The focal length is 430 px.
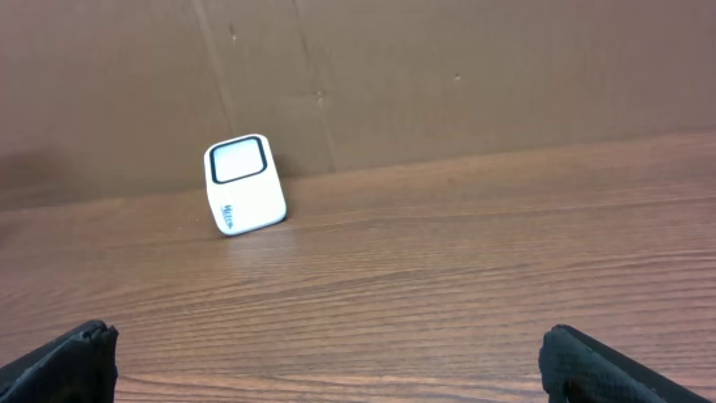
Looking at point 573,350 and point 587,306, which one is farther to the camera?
point 587,306

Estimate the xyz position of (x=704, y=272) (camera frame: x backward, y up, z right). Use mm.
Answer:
(-340, -55, 268)

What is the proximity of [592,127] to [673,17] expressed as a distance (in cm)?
14.5

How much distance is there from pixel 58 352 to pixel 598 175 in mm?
538

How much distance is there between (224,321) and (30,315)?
0.249 m

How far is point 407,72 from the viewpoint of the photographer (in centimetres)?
56.7

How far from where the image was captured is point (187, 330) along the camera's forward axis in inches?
15.27

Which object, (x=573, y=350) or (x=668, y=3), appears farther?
(x=668, y=3)

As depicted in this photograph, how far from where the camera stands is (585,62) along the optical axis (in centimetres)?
52.8

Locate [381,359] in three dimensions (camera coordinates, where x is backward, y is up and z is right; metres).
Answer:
(-0.321, -0.118, 0.017)

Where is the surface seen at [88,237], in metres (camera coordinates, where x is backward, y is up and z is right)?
(-0.614, -0.054, -0.402)

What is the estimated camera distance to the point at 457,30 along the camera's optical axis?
53.2 centimetres

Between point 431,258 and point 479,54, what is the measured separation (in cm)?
28.5

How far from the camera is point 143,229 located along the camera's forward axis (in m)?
0.600

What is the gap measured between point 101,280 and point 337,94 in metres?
0.384

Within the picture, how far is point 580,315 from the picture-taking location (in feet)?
1.061

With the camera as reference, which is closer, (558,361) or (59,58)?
(558,361)

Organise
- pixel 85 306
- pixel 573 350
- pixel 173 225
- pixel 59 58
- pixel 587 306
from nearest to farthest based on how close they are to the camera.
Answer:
pixel 573 350, pixel 587 306, pixel 85 306, pixel 173 225, pixel 59 58

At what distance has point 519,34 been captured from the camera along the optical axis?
20.62 inches

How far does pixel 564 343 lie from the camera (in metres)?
0.089

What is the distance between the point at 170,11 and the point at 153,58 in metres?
0.078

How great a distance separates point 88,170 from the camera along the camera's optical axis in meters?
0.737

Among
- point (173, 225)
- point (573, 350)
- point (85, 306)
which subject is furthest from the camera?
point (173, 225)
